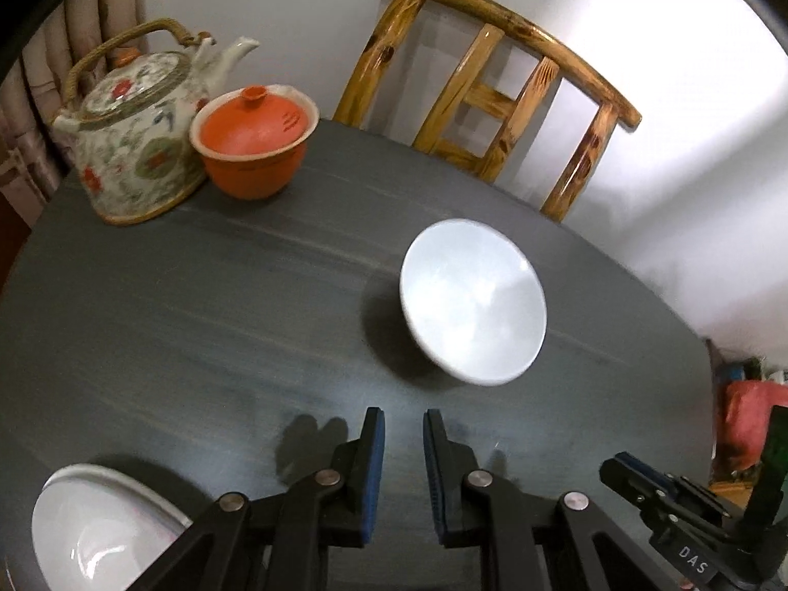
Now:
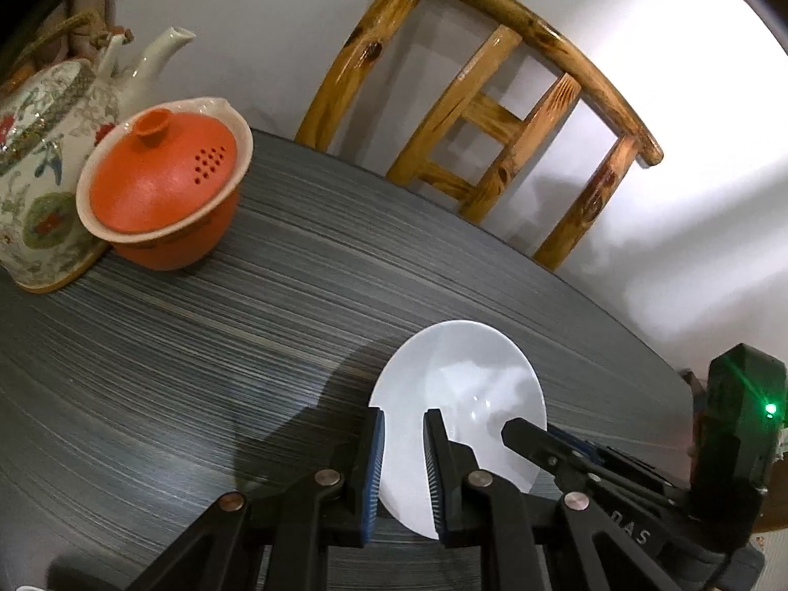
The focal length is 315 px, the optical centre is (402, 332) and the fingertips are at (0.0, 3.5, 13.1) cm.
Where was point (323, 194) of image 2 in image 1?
[362, 155]
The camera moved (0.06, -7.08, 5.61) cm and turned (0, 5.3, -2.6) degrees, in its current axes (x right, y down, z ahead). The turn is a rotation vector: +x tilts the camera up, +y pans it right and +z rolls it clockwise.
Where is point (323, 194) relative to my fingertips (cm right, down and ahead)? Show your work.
Match in image 1: (362, 155)
Lens distortion: too large to triangulate
Estimated depth ≈ 20.0 cm
Right of the camera ≈ -5.5 cm
Down from the camera ≈ -9.7 cm
Offset = (right, down, depth) - fingertips = (-5.5, -9.7, 20.0) - (0.0, 3.5, 13.1) = (-5.5, -13.2, 6.9) cm
If I closed now, would that point be between the fingertips? no
